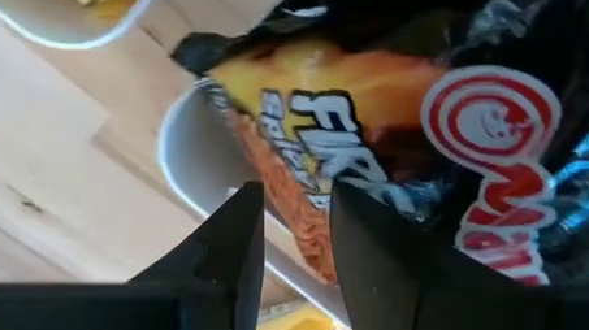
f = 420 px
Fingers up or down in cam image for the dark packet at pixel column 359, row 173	up
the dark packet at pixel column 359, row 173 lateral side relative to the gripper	right
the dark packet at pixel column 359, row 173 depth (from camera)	3.9in
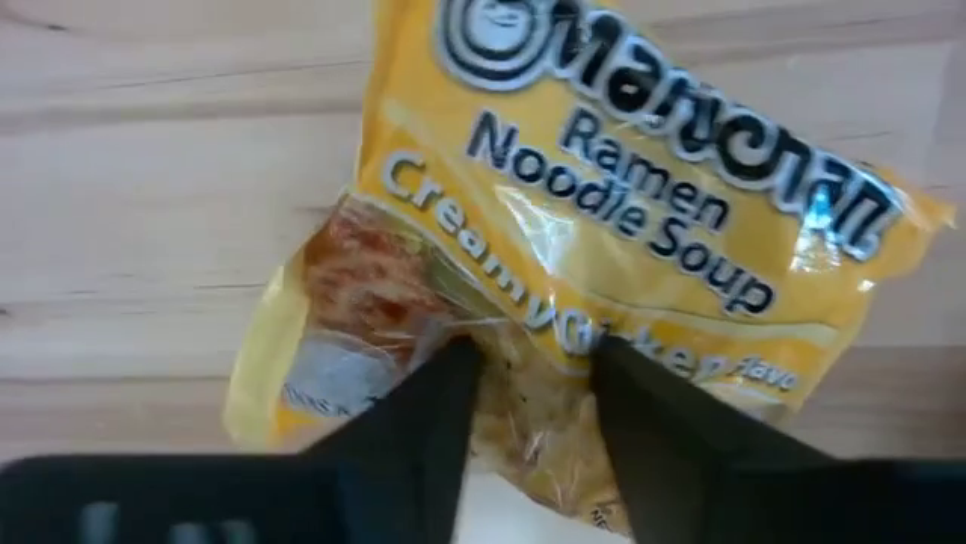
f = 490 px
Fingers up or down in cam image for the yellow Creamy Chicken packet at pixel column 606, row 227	up
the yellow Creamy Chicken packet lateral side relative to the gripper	right
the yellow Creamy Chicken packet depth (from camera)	3.5in
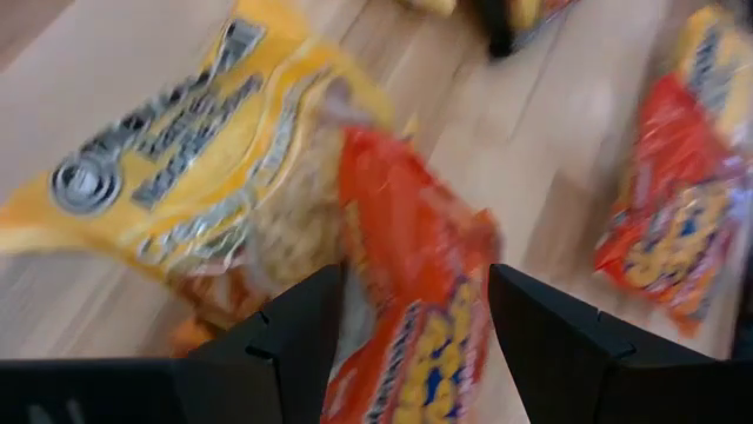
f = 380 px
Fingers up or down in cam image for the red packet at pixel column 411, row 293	down
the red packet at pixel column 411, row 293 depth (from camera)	5.5in
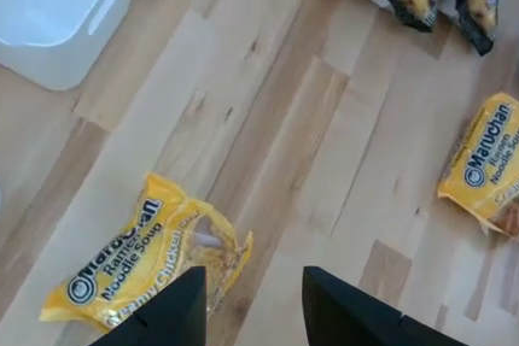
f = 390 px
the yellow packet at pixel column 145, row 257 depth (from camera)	11.7in
